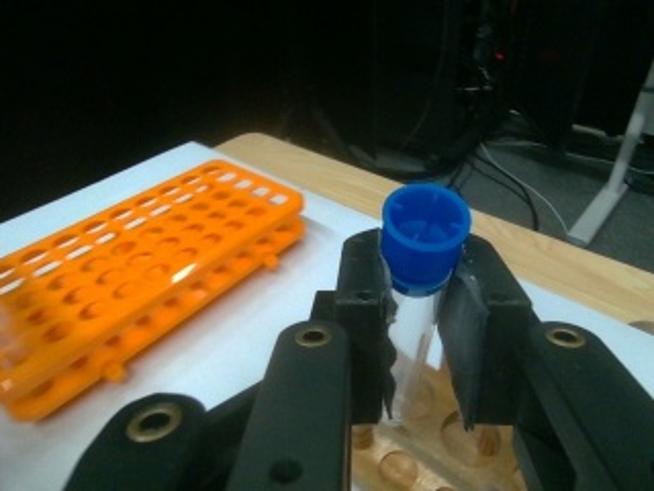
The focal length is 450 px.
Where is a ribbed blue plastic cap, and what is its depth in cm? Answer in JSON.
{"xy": [426, 211], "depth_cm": 7.4}
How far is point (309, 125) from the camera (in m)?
1.605
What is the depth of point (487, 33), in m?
1.825
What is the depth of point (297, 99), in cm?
156.5
